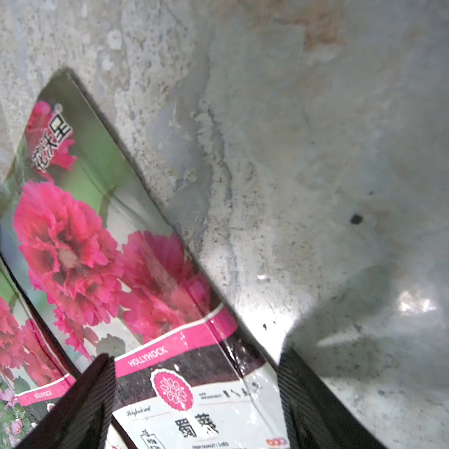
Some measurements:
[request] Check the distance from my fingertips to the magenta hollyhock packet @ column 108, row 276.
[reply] 52 mm
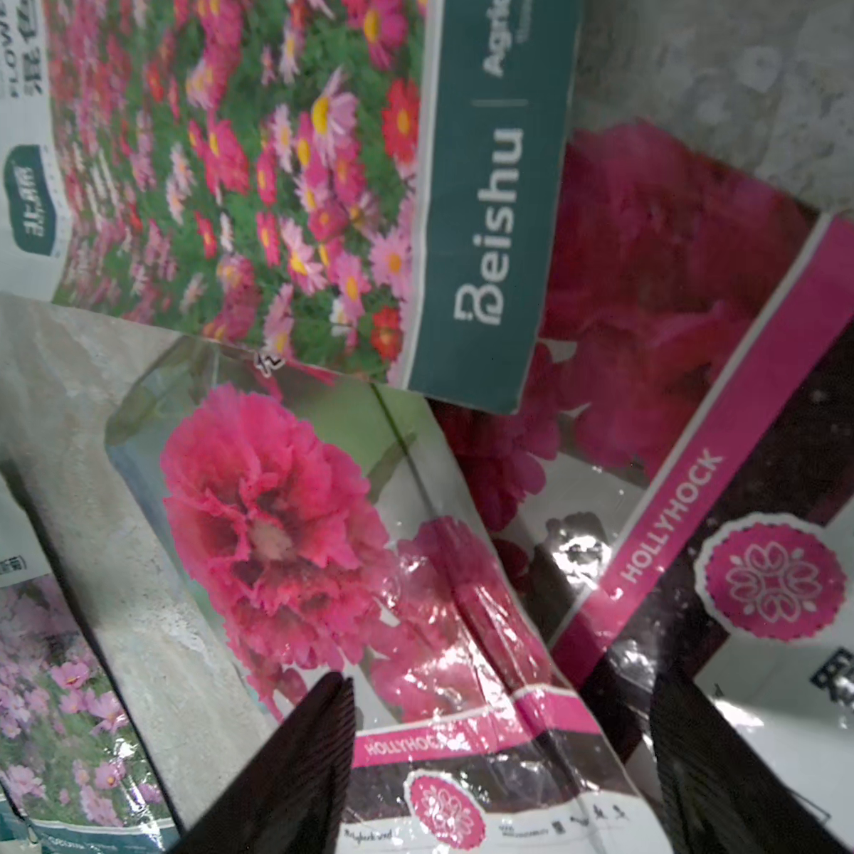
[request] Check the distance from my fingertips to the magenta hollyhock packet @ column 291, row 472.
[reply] 65 mm
